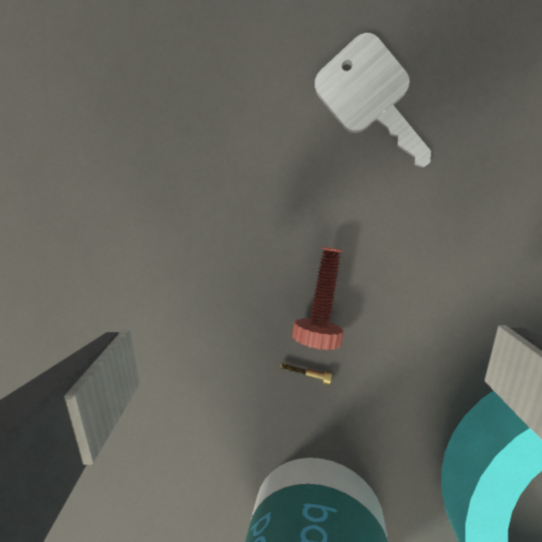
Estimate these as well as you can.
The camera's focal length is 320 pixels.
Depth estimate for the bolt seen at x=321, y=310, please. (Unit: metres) 0.119 m
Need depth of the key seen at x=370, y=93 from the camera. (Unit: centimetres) 11.8 cm
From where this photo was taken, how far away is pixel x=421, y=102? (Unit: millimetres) 118 mm
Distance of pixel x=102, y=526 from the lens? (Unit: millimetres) 164 mm
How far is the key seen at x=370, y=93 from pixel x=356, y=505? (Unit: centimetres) 15.3 cm
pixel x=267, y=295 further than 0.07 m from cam yes
